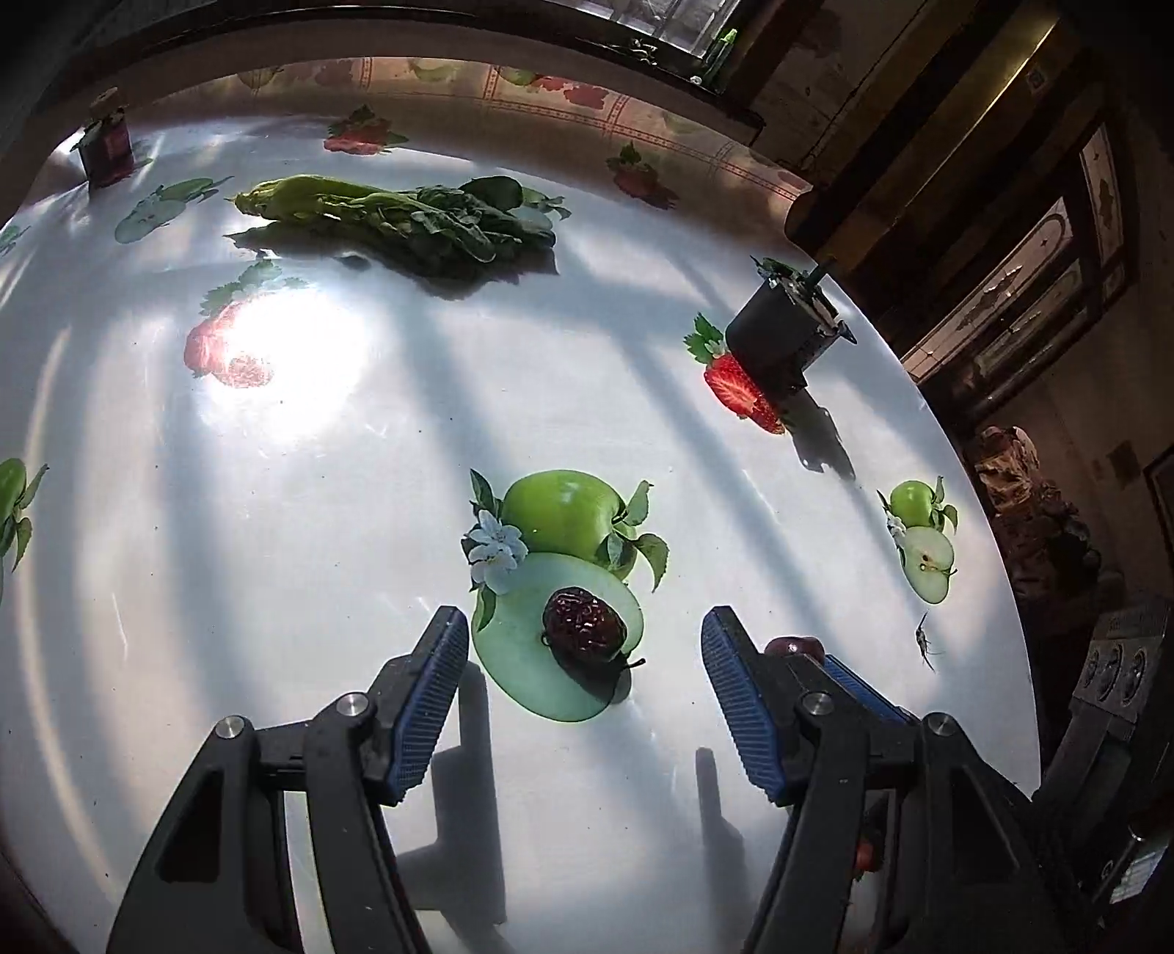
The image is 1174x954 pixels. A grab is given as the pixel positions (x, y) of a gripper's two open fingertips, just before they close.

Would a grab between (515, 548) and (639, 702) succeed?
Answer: Yes

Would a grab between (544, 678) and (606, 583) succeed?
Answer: Yes

